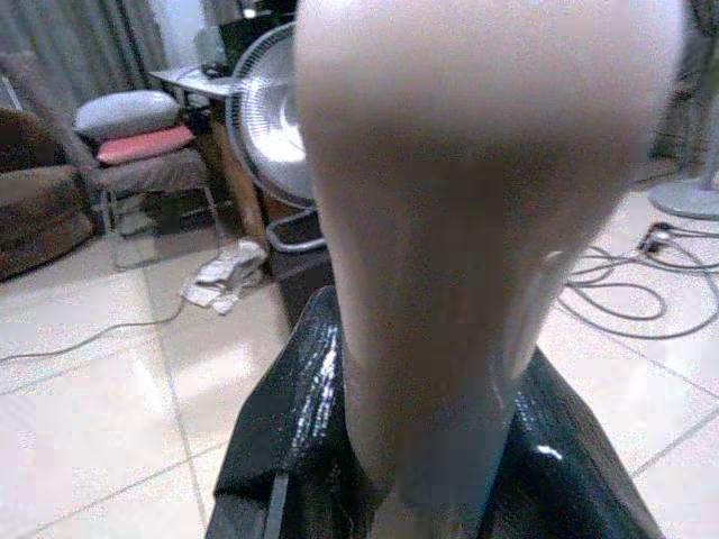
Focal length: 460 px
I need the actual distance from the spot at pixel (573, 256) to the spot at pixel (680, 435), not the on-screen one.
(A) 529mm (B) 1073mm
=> B
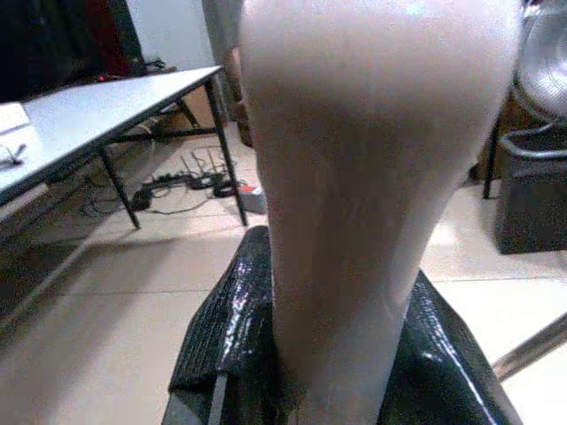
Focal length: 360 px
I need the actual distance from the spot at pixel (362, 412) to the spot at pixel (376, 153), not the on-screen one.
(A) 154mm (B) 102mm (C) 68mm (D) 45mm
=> D
